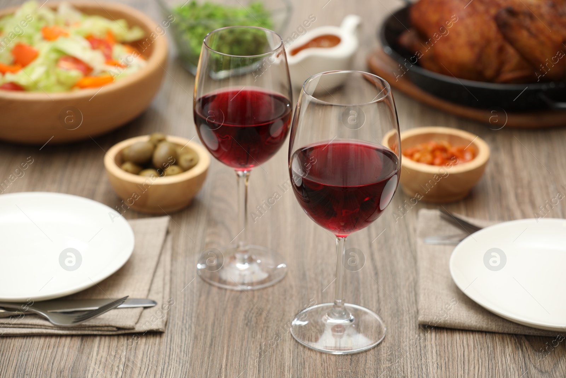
### What is the distance between the camera and the glass of red wine at column 343, row 189?
(1) 0.973 m (2) 1.516 m (3) 2.363 m (4) 0.624 m
4

### The bowl of chopped tomato at column 440, row 162 is how far from the camera?
(1) 0.444 m (2) 0.849 m
2

### Is the gap between the camera and the bowl of green olive at column 156, row 172 smaller than 2 m?
(1) Yes (2) No
1

### From this vantage point, how far off is the white gravy boat at column 324, row 54?
(1) 1.023 m (2) 0.640 m
1

